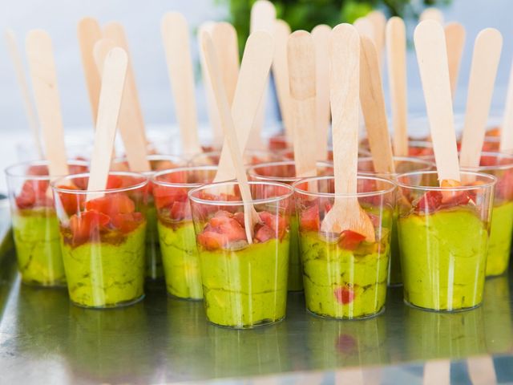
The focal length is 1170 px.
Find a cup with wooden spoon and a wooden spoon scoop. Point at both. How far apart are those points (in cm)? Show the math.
Cup with wooden spoon: pixel (241, 236), depth ≈ 53.2 cm
Wooden spoon scoop: pixel (346, 133), depth ≈ 53.7 cm
Difference across the image ≈ 6.7 cm
Depth difference = 53.7 − 53.2 = 0.5 cm
Total distance = √(difference across the image² + depth difference²) = √(6.7² + 0.5²) = 6.7 cm
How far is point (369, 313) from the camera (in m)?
0.556
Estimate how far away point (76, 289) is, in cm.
58.6
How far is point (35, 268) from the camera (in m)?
0.623
